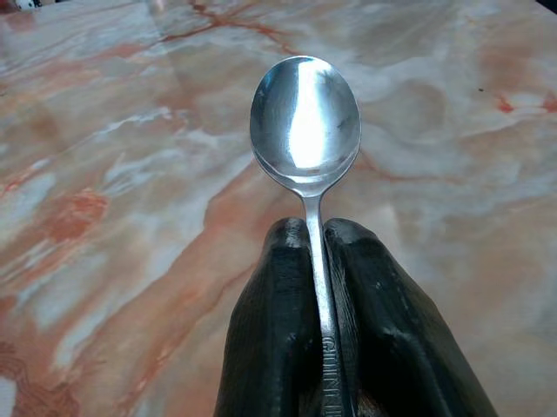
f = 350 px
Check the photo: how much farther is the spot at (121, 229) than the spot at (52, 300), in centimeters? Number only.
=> 2.7
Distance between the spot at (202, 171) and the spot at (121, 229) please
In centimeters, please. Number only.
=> 6.0
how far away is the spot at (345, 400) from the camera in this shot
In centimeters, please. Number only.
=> 6.8
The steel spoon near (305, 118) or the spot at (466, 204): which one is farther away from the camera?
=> spot at (466, 204)
